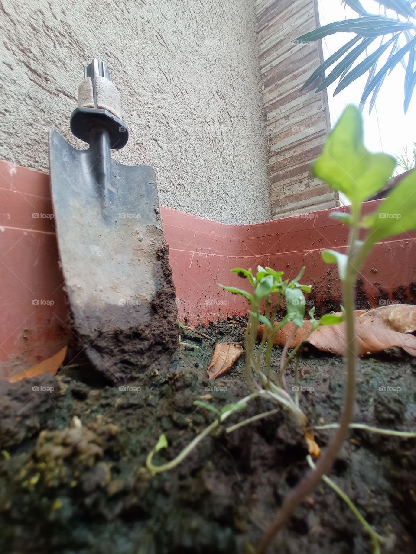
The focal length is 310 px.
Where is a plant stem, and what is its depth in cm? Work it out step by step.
Pixel: (191, 444)
Opposite edges: (151, 472), (258, 394)
Size in the image = sqrt((258 - 151)^2 + (472 - 394)^2) = 132 px
Physical size ≈ 4.9 cm
Depth = focal length * physical size / size in the image = 310 * 4.9 / 132 = 11.5 cm
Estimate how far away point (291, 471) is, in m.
0.118
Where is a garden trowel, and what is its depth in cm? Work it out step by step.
Pixel: (111, 239)
Opposite edges: (85, 69), (134, 379)
Size in the image = sqrt((134 - 85)^2 + (379 - 69)^2) = 314 px
Physical size ≈ 22.7 cm
Depth = focal length * physical size / size in the image = 310 * 22.7 / 314 = 22.4 cm
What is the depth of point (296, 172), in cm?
60.6
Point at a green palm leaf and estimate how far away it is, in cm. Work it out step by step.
Pixel: (362, 67)
Opposite edges: (334, 93), (394, 38)
Size in the image = sqrt((394 - 334)^2 + (93 - 38)^2) = 81 px
Physical size ≈ 13.4 cm
Depth = focal length * physical size / size in the image = 310 * 13.4 / 81 = 51.3 cm
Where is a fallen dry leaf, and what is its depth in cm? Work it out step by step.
Pixel: (41, 367)
Opposite edges: (9, 382), (65, 354)
Size in the image = sqrt((65 - 9)^2 + (382 - 354)^2) = 63 px
Physical size ≈ 3.6 cm
Depth = focal length * physical size / size in the image = 310 * 3.6 / 63 = 17.7 cm
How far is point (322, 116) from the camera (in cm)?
56.6
